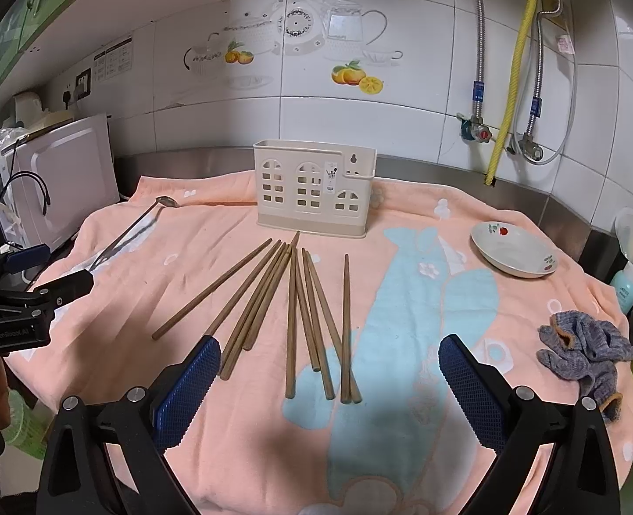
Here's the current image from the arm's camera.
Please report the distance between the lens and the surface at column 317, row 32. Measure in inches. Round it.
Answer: Looks like 15 in.
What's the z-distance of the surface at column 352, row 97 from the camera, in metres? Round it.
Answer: About 0.45 m from the camera.
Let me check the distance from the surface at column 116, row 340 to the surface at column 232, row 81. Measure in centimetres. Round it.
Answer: About 51 cm.
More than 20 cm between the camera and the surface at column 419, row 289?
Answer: Yes
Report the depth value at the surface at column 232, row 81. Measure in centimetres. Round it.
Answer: Estimated at 45 cm.
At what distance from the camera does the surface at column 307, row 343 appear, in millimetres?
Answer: I'd estimate 263 mm.
